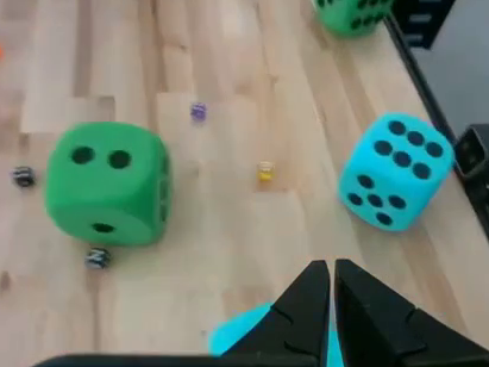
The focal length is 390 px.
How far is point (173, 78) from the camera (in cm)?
44.3
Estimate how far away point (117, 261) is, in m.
0.333
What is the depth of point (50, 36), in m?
0.447
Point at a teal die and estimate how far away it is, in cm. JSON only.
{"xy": [397, 167], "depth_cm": 32.6}
